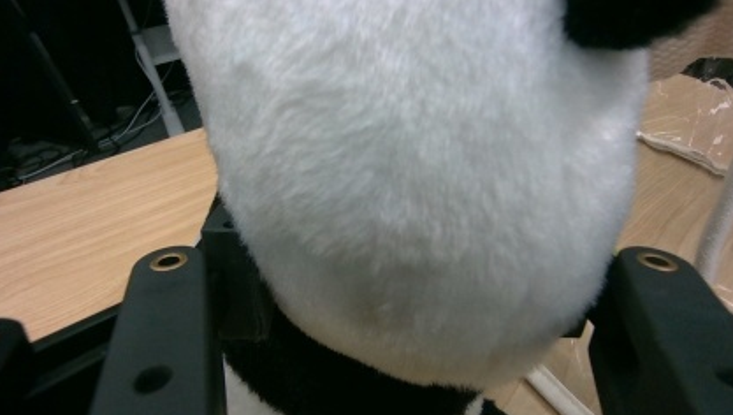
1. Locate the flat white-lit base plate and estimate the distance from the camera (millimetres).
can't see any flat white-lit base plate
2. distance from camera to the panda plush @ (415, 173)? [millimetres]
53 mm
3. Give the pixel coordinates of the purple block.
not visible
